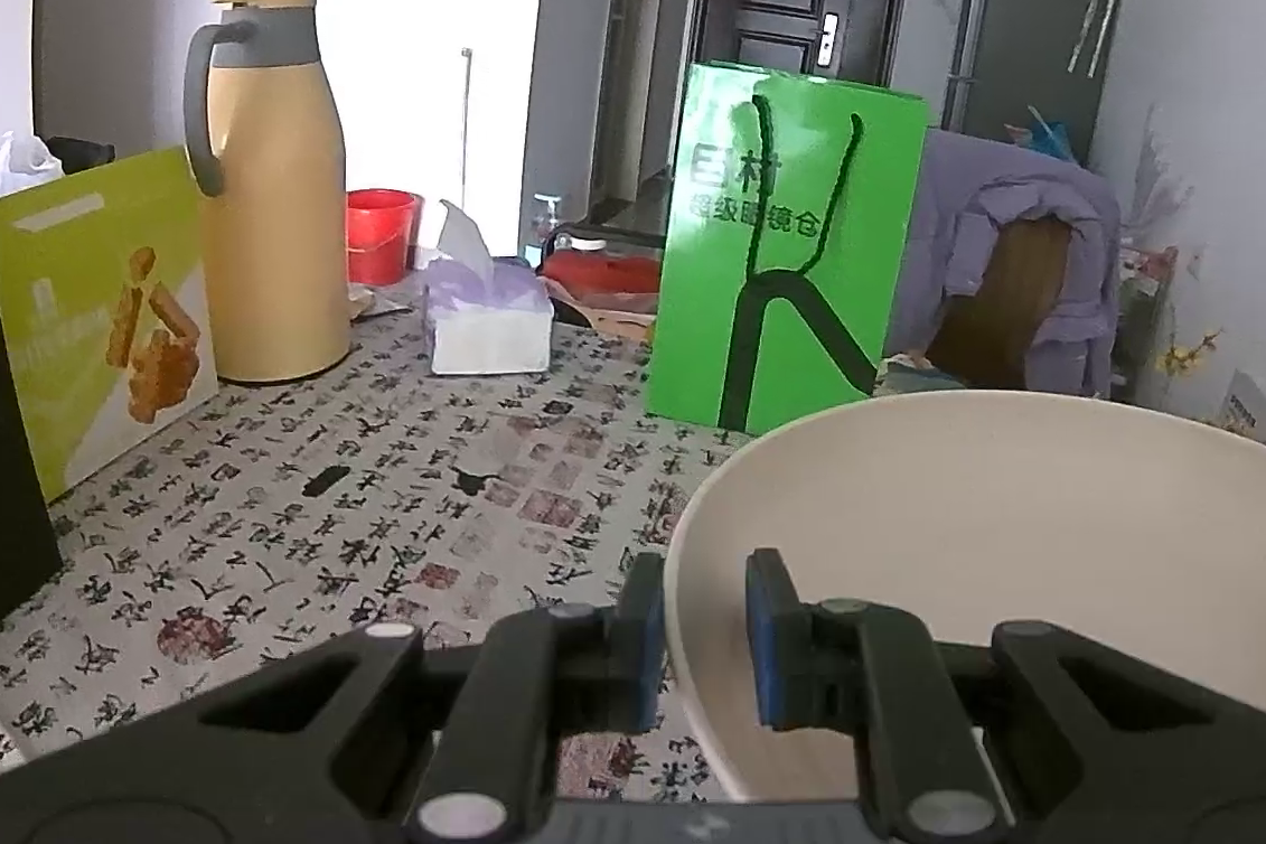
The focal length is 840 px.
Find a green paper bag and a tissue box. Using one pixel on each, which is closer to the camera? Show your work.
Green paper bag: pixel (796, 174), depth ≈ 61.3 cm
Tissue box: pixel (491, 325), depth ≈ 70.6 cm
Comparison: 61.3 < 70.6
Closer: green paper bag
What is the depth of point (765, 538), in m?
0.194
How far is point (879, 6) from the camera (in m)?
4.730
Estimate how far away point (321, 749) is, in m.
0.064
